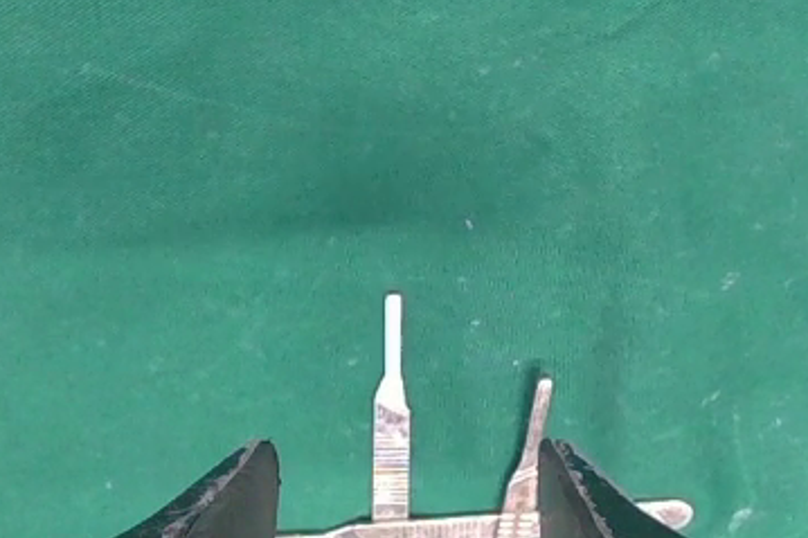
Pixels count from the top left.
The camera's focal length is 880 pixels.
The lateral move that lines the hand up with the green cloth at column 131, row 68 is 58 mm to the left.
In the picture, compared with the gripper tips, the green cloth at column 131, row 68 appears higher.
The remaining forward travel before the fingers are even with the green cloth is 74 mm.
